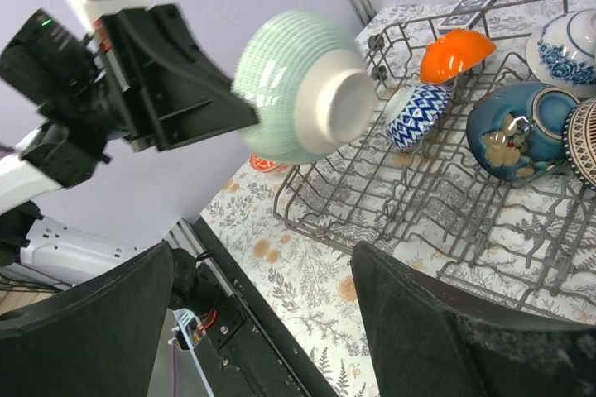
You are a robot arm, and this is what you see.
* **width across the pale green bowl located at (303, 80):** 3.0 inches
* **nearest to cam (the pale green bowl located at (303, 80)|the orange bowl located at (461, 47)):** the pale green bowl
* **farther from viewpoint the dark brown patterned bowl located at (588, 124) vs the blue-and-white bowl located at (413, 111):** the blue-and-white bowl
